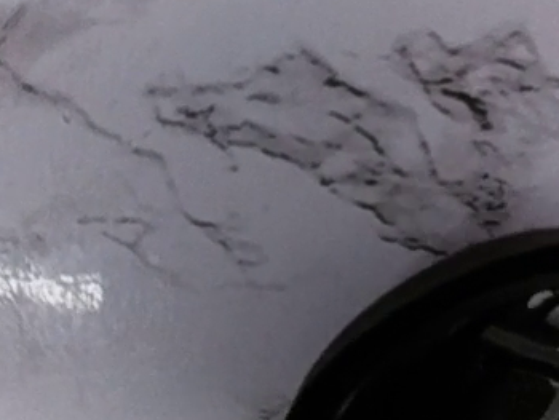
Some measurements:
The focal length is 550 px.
Prompt: depth from camera for pixel [155, 246]
Measure in centimetres. Answer in a sentence.
Response: The camera's distance to pixel [155, 246] comes out to 9.2 centimetres.

Prompt: Now find how far pixel [232, 138] is from pixel [526, 246]. Measure in centimetres. Answer in a sentence.
Response: In the real scene, pixel [526, 246] and pixel [232, 138] are separated by 5.3 centimetres, point to point.

Prompt: Give me the depth of pixel [277, 179]. Measure in centimetres. Answer in a sentence.
Response: The camera depth at pixel [277, 179] is 8.9 centimetres.

Prompt: Judging from the image, how far is pixel [155, 246] from pixel [527, 53]? Measure in centimetres. Answer in a sentence.
Response: Measured in 3D, the distance from pixel [155, 246] to pixel [527, 53] is 7.1 centimetres.

Prompt: depth from camera for pixel [527, 53]
Measure in centimetres. Answer in a sentence.
Response: From where the picture was taken, pixel [527, 53] is about 8.4 centimetres away.

Prompt: distance from camera to pixel [29, 398]? Measure in centimetres. Answer in a sentence.
Response: The photo places pixel [29, 398] at a depth of 9.8 centimetres.

